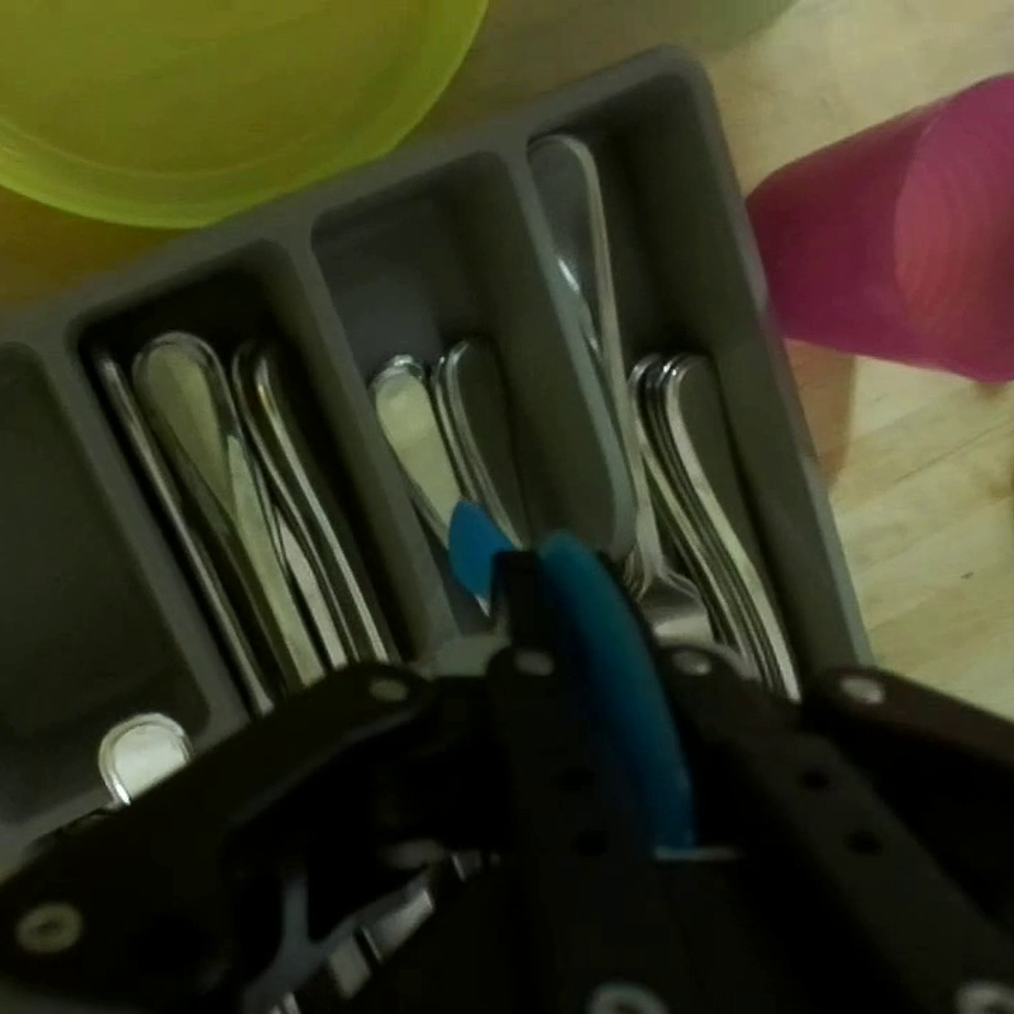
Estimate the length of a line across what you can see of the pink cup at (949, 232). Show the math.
Physical span ≈ 7.5 cm
Edges: (901, 115), (1010, 379)
Apparent span = √((1010 − 901)² + (379 − 115)²) = 286 px
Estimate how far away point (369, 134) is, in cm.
28.4
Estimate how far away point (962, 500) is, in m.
0.381
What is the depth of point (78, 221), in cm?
28.1
